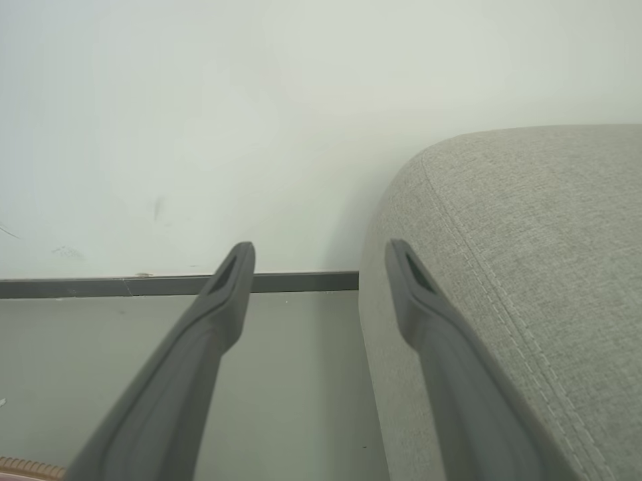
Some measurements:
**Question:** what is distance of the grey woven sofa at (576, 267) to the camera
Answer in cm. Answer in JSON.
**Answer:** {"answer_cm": 16.4}

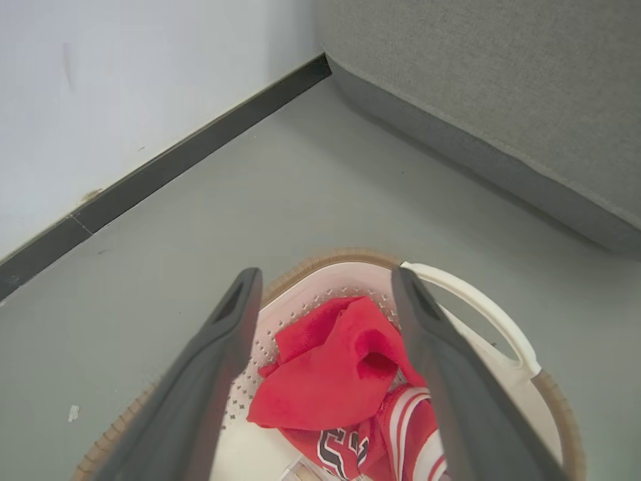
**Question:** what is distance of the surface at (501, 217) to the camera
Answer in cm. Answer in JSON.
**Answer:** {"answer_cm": 45.3}

